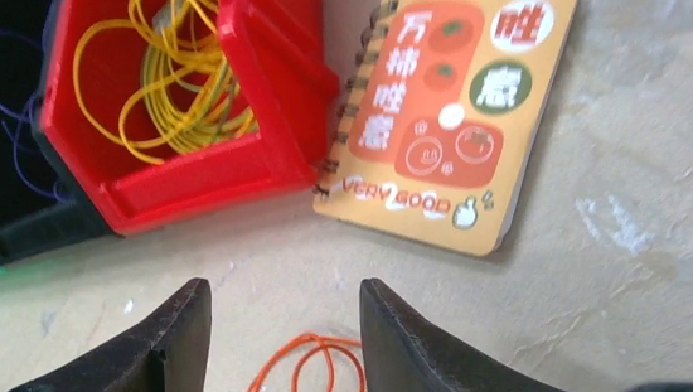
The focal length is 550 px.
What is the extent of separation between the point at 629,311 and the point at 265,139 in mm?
136

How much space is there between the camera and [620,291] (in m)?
0.175

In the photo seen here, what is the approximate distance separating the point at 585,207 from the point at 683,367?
0.055 meters

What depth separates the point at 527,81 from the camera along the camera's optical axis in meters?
0.205

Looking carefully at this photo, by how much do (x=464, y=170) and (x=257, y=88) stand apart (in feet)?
0.266

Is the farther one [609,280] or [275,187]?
[275,187]

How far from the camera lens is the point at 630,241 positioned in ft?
0.586

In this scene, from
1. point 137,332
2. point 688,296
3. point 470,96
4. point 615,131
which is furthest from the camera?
point 470,96

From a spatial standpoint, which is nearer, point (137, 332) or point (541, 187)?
point (137, 332)

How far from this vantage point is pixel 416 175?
213 millimetres

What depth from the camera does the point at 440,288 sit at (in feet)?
0.674

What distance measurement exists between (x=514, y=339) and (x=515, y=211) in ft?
0.148

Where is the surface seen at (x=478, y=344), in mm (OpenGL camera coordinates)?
(45, -52, -192)

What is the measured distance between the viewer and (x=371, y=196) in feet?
0.721

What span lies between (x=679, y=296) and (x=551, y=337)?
37 millimetres

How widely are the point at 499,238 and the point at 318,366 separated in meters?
0.089

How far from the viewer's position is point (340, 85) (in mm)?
258

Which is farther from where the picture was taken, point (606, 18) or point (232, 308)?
point (232, 308)

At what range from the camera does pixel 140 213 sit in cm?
26.0

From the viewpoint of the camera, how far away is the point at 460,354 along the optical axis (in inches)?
3.66

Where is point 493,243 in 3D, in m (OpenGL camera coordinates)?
(0.049, -0.017, -0.191)

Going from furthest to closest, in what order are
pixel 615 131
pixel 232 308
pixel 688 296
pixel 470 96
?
pixel 232 308 > pixel 470 96 > pixel 615 131 > pixel 688 296

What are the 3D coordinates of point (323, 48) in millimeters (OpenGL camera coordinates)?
(-12, 72, -273)
